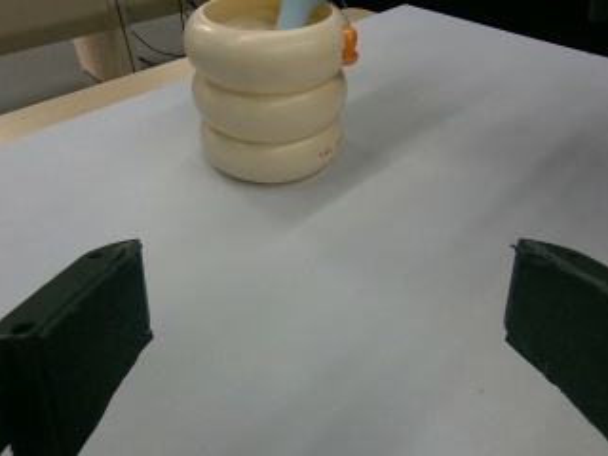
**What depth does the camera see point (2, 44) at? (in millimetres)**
It's about 1295 millimetres away.

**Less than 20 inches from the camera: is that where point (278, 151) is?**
yes

